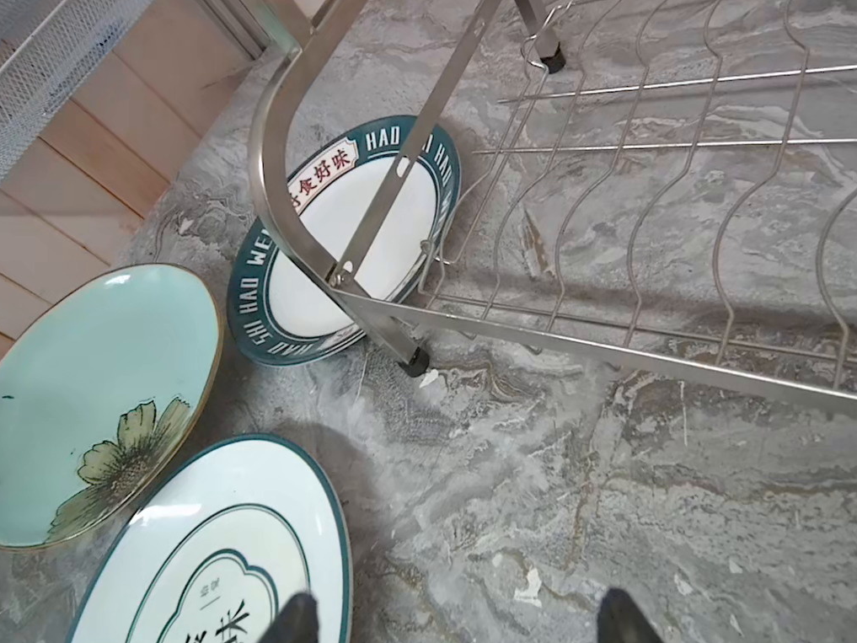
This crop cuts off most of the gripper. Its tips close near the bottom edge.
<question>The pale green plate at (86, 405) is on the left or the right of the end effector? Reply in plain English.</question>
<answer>Compared with the jaws, the pale green plate at (86, 405) is off to the left.</answer>
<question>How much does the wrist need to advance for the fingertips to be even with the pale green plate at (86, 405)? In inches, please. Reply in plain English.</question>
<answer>Depth-wise, along the approach, the pale green plate at (86, 405) lies in front of the fingers by 10.4 in.</answer>
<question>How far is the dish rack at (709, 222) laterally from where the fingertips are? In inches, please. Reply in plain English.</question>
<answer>Seen from the wrist camera, the dish rack at (709, 222) is offset from the fingertips by 4.8 in right.</answer>
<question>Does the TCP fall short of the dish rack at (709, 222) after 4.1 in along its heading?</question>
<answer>Yes</answer>
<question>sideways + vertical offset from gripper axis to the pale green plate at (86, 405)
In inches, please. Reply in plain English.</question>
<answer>The in-plane displacement from the gripper axis to the pale green plate at (86, 405) amounts to 10.6 in left and 6.0 in down.</answer>
